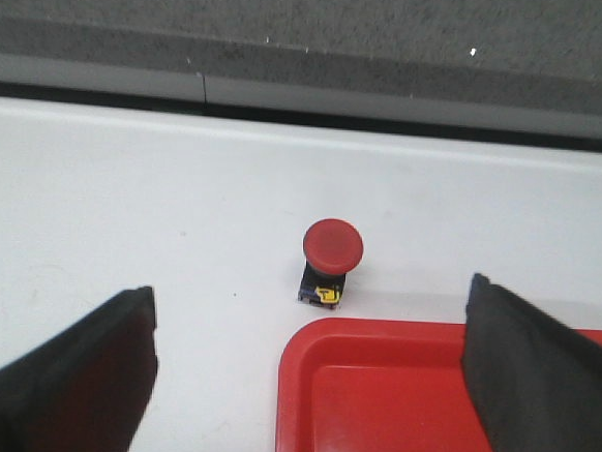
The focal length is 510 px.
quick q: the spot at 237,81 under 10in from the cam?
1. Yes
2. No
2. No
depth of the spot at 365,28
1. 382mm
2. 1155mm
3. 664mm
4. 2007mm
1. 382mm
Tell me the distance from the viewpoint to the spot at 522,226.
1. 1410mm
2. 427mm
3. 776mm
2. 427mm
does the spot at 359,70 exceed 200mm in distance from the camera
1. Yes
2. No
1. Yes
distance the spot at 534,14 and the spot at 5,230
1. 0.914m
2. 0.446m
2. 0.446m
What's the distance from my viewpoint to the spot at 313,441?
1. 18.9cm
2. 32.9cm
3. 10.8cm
2. 32.9cm
